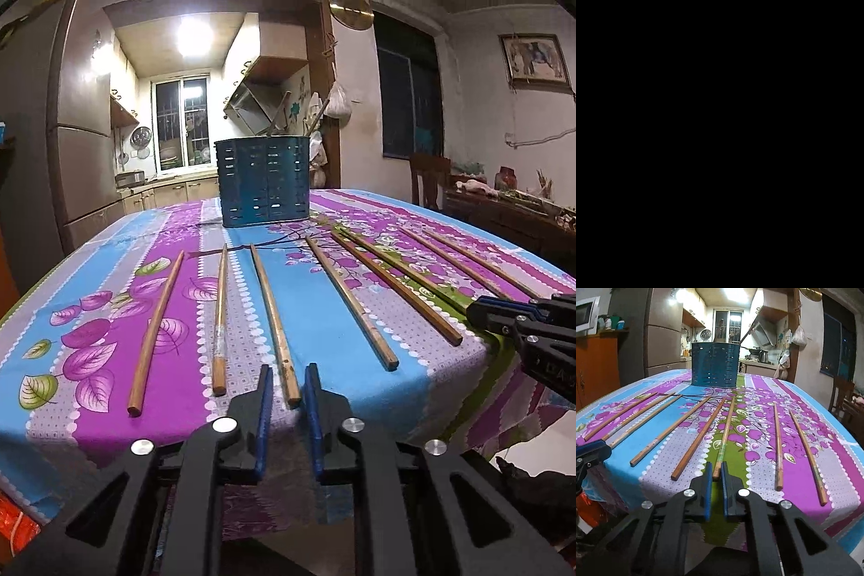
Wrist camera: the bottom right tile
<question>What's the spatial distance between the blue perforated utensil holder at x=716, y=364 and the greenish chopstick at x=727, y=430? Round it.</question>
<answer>Approx. 26 centimeters</answer>
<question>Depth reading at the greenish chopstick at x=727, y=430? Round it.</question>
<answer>Approx. 20 centimeters</answer>
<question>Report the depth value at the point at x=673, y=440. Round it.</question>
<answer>Approx. 17 centimeters</answer>
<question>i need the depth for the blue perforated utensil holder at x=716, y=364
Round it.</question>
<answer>Approx. 37 centimeters</answer>
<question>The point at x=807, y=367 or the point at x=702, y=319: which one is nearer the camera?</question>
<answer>The point at x=807, y=367</answer>
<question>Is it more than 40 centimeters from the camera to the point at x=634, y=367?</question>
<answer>Yes</answer>
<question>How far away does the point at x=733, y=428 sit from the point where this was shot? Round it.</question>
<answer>Approx. 20 centimeters</answer>
